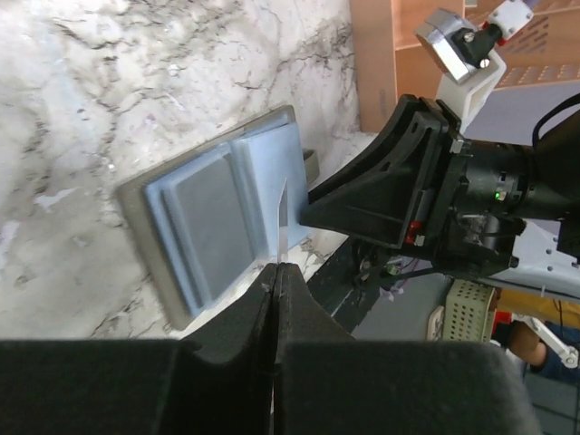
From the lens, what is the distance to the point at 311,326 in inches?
3.33

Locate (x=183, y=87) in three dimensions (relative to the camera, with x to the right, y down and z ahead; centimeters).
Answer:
(-6.3, -7.8, 23.6)

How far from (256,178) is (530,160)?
0.196m

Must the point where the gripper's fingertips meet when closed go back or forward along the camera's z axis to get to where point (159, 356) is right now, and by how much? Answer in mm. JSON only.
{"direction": "back", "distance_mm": 116}

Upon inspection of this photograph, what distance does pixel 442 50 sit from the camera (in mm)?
243

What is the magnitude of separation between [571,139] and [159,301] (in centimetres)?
27.1

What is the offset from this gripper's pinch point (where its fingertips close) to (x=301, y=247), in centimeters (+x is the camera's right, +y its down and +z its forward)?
(1.5, 0.8, 21.8)

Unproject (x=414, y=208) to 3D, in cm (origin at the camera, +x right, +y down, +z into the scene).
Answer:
(9.1, -0.6, 28.6)

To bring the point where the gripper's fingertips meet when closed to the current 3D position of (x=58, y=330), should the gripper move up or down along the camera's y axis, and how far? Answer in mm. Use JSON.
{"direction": "down", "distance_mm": 36}

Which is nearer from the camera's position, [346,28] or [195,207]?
[195,207]

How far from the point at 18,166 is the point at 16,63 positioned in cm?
4.3

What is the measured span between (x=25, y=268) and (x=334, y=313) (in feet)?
1.043

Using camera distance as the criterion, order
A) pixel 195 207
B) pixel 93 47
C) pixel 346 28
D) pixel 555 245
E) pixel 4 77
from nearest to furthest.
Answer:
pixel 4 77, pixel 93 47, pixel 195 207, pixel 346 28, pixel 555 245

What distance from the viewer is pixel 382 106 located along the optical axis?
0.400 m

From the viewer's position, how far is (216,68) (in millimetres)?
254

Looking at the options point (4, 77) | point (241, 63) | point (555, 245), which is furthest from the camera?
point (555, 245)

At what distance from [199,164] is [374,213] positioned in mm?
135

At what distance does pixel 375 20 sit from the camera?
364 millimetres

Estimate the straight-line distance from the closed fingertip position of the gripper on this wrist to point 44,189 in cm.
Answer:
11.9

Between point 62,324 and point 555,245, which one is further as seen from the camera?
point 555,245

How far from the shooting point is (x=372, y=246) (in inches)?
19.03

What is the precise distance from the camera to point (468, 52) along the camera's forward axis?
0.241 m

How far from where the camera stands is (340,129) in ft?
1.283

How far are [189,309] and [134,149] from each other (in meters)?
0.107

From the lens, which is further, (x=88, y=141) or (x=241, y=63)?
(x=241, y=63)

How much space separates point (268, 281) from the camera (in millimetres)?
120

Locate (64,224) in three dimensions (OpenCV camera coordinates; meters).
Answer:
(-0.109, 0.003, 0.192)
